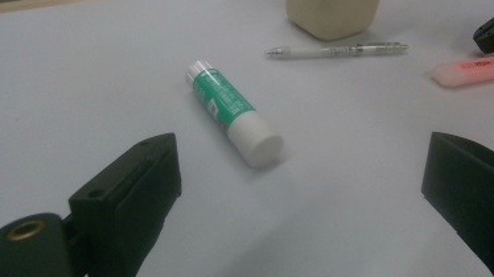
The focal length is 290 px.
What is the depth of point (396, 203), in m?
0.170
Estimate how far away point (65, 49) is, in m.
0.267
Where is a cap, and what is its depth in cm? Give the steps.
Location: (255, 137)
Edge pixels: (237, 116), (272, 160)
Size in the image = sqrt((272 - 237)^2 + (160 - 116)^2) = 56 px
Physical size: about 3.5 cm
Distance from the camera = focal length * physical size / size in the image = 290 * 3.5 / 56 = 18.1 cm
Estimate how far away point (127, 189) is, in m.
0.065
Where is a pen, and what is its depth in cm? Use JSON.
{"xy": [379, 48], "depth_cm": 28.8}
